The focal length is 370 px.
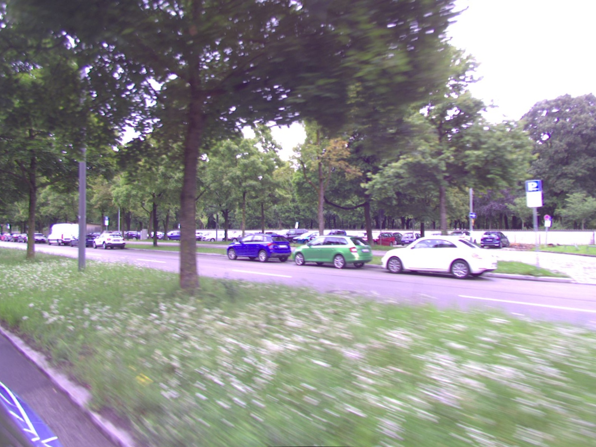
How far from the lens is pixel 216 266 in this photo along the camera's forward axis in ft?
60.0

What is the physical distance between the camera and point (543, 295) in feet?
30.1

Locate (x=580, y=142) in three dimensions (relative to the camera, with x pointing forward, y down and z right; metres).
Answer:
(46.11, -10.05, 36.30)

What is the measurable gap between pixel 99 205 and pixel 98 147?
41.3 meters

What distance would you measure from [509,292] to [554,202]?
48.9 m

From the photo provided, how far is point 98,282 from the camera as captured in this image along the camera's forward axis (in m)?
9.12

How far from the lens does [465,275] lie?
12407 millimetres

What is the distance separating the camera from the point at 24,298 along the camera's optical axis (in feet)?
23.7

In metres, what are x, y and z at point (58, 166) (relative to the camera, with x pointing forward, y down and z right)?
(14.09, -2.06, -8.82)

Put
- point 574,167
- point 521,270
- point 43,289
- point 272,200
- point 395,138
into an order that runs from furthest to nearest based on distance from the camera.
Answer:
1. point 574,167
2. point 272,200
3. point 521,270
4. point 43,289
5. point 395,138

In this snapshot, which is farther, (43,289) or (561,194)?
(561,194)

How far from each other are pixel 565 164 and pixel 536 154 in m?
45.7

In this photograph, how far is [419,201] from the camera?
28372 mm

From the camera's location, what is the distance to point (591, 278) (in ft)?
42.6

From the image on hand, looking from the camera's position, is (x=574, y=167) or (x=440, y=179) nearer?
(x=440, y=179)

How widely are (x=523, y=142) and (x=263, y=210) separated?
2532cm

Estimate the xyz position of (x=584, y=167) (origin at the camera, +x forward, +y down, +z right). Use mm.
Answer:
(46340, -7079, 37005)

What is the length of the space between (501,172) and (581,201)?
3219cm

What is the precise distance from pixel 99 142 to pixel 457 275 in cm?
1130

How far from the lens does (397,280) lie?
40.6 feet

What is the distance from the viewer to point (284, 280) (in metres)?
12.3

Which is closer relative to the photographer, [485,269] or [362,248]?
[485,269]

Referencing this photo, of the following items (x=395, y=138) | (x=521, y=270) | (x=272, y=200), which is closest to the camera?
(x=395, y=138)
